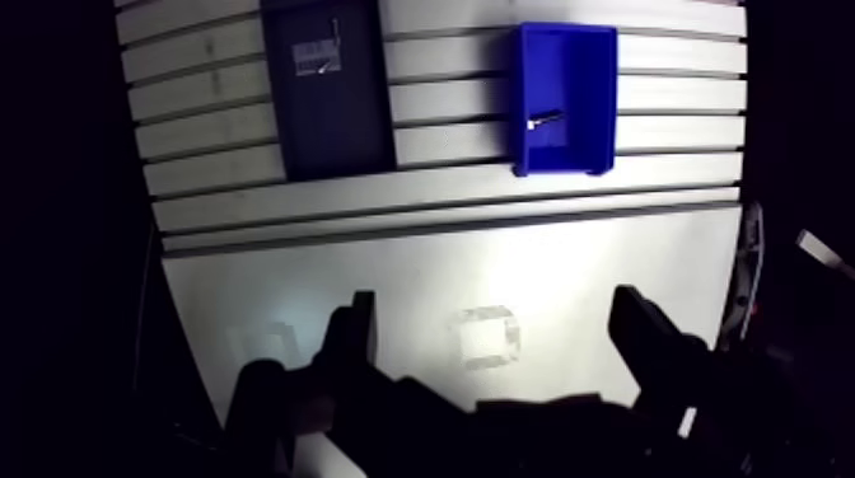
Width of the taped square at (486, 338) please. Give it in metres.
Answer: 0.085m
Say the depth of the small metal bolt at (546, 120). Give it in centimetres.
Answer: 52.8cm
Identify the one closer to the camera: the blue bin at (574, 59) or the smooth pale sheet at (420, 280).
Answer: The blue bin
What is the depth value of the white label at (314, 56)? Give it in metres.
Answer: 0.501m
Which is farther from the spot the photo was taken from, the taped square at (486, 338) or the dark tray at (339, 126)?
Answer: The taped square
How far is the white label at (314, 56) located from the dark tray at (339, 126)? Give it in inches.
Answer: 3.3in
